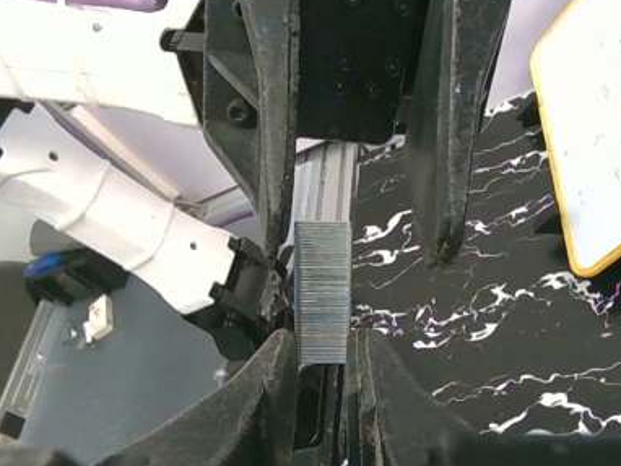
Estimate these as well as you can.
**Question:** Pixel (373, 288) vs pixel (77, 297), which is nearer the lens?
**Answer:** Of pixel (77, 297) and pixel (373, 288), the one nearer the lens is pixel (373, 288).

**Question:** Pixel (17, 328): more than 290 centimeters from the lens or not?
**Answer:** no

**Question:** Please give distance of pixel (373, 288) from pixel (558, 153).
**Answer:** Pixel (373, 288) and pixel (558, 153) sit about 21.6 centimeters from each other.

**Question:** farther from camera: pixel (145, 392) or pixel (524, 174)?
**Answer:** Of the two, pixel (145, 392) and pixel (524, 174), the farther is pixel (145, 392).

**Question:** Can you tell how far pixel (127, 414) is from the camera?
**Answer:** The distance between the lens and pixel (127, 414) is 74.5 centimeters.

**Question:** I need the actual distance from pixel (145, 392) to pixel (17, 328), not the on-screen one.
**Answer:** Straight-line distance, pixel (145, 392) to pixel (17, 328): 61.0 centimeters.

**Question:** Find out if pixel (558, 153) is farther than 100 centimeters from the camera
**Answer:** no

